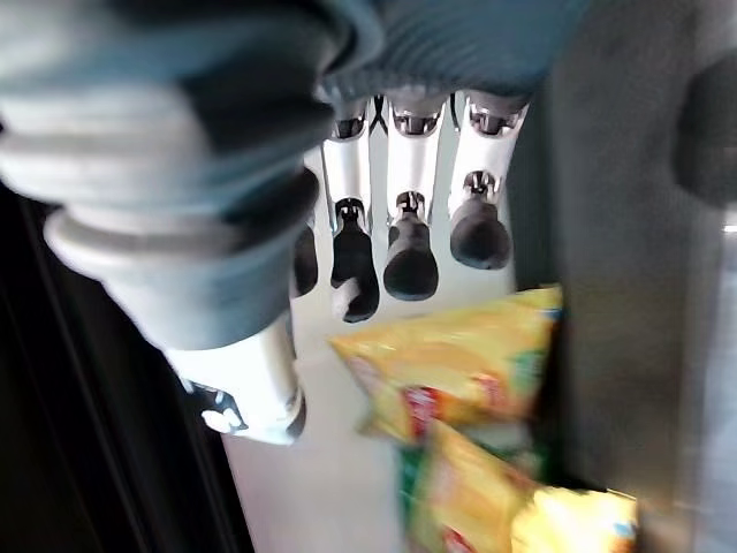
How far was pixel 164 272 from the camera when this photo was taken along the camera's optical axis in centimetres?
7.0

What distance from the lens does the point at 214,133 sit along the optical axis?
0.055 metres

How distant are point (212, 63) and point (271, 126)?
0.013 m

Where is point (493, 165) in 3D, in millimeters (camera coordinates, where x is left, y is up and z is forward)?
(-52, 47, 134)

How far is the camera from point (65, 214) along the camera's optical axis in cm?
6.9

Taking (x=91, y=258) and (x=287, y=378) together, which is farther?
(x=287, y=378)

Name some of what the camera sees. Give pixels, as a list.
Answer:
- yellow bags (455, 376)

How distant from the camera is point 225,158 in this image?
0.188ft

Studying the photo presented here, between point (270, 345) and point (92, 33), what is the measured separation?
0.234 feet

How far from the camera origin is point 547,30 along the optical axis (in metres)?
0.079

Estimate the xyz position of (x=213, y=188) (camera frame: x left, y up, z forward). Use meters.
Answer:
(0.023, 0.018, 0.061)

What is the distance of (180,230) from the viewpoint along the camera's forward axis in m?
0.067

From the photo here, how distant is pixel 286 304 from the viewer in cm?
9.7

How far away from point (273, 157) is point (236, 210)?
1.2 cm

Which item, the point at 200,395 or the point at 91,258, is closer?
the point at 91,258

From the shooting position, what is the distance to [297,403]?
0.387 ft

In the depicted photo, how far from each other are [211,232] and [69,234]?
0.087 feet

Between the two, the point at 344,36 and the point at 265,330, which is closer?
the point at 344,36
